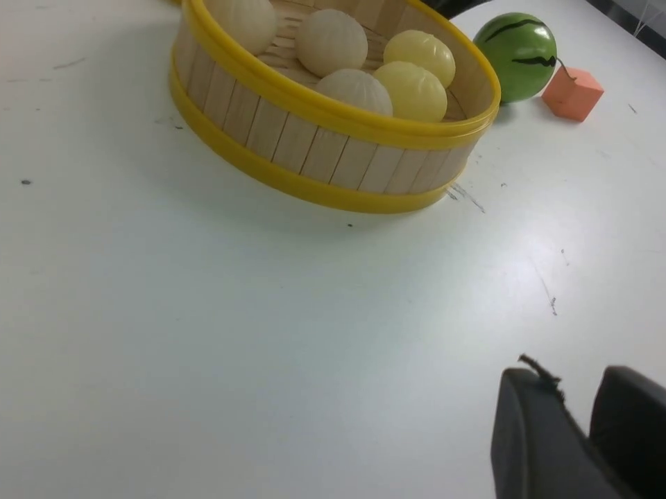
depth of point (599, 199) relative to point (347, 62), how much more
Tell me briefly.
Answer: Something like 0.100 m.
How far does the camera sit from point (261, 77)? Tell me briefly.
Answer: Roughly 0.343 m from the viewpoint.
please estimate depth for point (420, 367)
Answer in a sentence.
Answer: I'd say 0.320 m.
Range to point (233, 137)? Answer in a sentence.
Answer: It's about 0.373 m away.
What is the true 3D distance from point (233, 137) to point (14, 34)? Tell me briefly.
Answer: Around 0.156 m.
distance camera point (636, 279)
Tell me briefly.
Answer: 0.457 m from the camera.
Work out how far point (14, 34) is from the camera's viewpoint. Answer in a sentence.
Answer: The depth is 0.392 m.
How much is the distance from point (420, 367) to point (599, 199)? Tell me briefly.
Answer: 0.291 m
